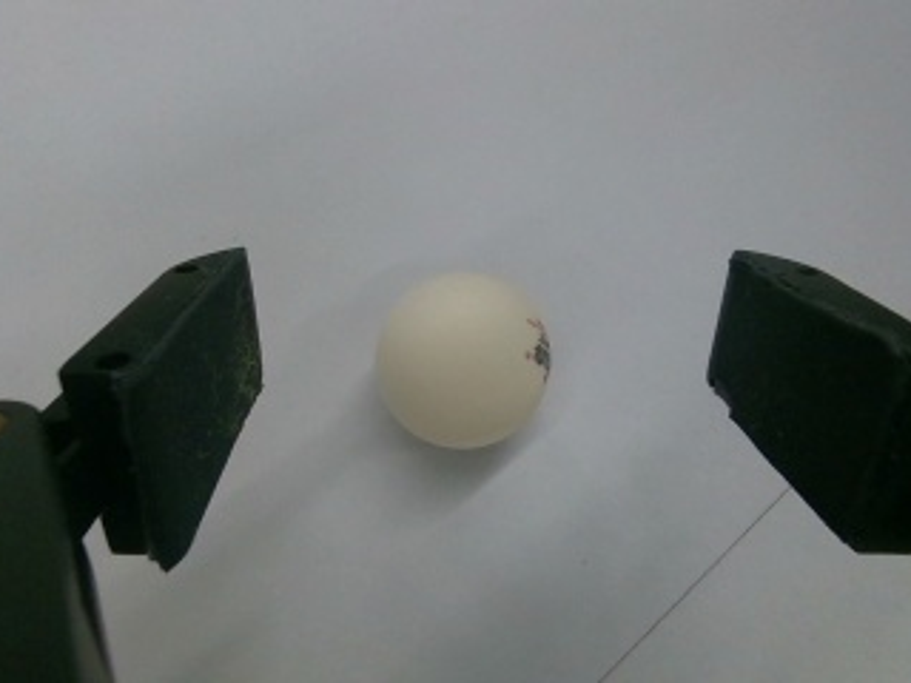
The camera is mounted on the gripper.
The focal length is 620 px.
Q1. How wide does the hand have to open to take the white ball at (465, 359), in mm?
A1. 36 mm.

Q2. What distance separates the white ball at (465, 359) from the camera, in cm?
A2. 12.4 cm.

